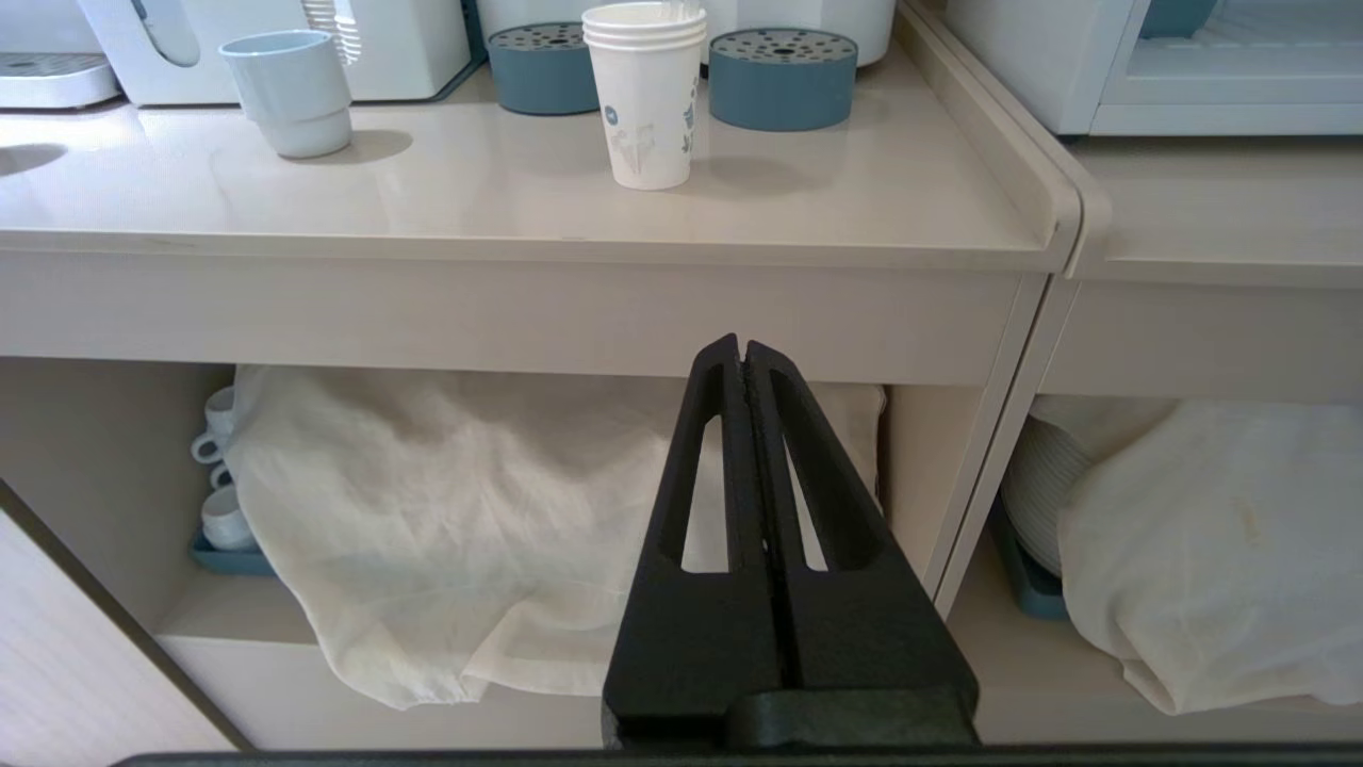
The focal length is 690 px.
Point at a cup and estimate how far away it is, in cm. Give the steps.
Location: (281, 62)
Edges: (243, 109), (344, 76)
Size in the image = √((344 - 243)² + (109 - 76)²) = 106 px
Physical size ≈ 7.3 cm
Distance = focal length × physical size / size in the image = 690 × 7.3 / 106 = 47.5 cm
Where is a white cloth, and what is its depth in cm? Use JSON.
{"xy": [447, 491], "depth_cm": 71.2}
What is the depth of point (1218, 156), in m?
0.484
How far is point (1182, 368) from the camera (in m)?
0.431
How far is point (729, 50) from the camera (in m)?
0.548
